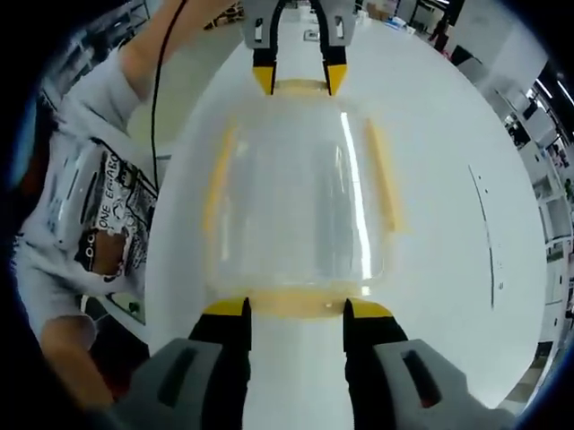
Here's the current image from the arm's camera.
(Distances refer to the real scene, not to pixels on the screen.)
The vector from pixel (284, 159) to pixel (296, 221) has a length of seventy-eight millimetres.
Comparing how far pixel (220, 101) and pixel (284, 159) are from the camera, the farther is pixel (220, 101).
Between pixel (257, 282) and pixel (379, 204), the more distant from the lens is pixel (379, 204).
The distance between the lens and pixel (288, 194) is two hundred two millimetres.
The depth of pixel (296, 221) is one hundred ninety-three millimetres.
